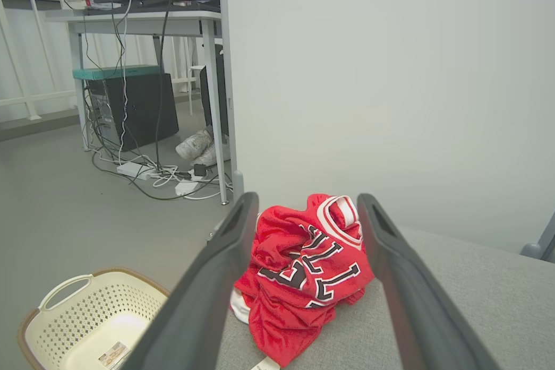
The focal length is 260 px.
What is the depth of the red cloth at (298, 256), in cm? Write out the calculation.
Physical size ≈ 15.6 cm
Edges: (281, 206), (322, 327)
Size in pixels = √((322 - 281)² + (327 - 206)²) = 128 px
Depth = focal length · physical size / size in pixels = 260 · 15.6 / 128 = 31.7 cm
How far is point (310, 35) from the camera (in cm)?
71.5
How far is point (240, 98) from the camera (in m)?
0.89
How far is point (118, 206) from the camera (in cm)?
126.4
